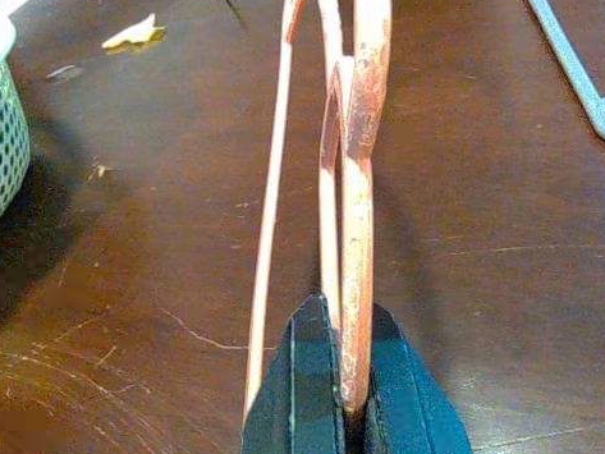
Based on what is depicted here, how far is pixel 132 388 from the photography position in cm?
22.6

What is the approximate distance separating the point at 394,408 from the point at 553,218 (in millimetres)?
175

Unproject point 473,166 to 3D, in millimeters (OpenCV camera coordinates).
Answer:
(82, -29, 253)

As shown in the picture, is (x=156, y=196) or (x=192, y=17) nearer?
(x=156, y=196)

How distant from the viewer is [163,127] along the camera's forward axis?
388 mm

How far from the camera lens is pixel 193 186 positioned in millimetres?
321

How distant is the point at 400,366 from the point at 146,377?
17.6 cm

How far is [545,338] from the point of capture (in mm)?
185

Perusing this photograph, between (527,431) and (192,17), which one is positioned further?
(192,17)

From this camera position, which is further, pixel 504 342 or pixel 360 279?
pixel 504 342

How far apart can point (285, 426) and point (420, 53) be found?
1.028 feet

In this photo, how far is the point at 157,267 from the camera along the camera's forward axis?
0.910 ft

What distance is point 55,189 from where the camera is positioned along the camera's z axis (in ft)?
1.211

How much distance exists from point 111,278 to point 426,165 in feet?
0.583

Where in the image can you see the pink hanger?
(344, 183)

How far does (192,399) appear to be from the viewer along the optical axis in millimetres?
212

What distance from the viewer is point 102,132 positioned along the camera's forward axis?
0.414 meters

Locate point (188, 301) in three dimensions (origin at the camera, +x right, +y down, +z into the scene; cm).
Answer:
(-5.6, 3.6, 25.3)
